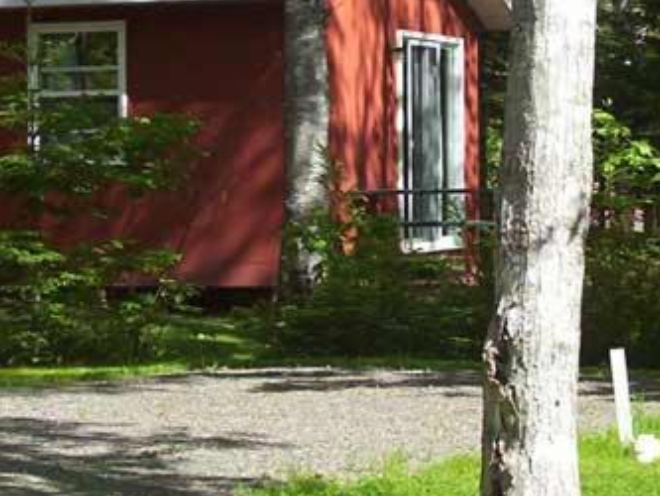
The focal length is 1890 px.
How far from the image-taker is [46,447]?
11.3m

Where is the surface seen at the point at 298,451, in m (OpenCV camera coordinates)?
(-0.18, 1.18, 11.13)

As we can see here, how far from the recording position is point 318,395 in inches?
539

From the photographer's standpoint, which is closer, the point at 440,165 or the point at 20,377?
the point at 20,377

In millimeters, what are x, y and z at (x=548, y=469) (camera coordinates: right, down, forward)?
(623, 631, 5407)

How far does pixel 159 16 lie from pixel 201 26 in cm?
50

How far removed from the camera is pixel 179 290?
17.2m

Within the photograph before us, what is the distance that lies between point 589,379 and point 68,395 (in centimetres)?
394

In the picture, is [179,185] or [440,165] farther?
[440,165]

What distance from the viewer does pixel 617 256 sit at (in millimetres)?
16221

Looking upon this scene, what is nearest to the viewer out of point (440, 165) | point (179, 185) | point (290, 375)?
point (290, 375)

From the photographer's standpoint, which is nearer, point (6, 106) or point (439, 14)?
point (6, 106)

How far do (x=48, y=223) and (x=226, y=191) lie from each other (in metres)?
2.03

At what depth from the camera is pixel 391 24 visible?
2169 centimetres

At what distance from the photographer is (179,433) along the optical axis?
1180cm

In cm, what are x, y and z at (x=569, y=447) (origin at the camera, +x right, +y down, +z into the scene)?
(69, 58, 546)

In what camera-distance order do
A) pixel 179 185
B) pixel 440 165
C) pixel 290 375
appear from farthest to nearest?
pixel 440 165 → pixel 179 185 → pixel 290 375

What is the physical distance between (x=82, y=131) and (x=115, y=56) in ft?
11.6

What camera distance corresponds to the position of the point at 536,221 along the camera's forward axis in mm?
5388

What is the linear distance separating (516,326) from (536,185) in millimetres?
407

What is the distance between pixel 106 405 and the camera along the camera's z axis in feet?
43.2

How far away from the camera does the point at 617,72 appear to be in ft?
93.0

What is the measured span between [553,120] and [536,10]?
32 centimetres
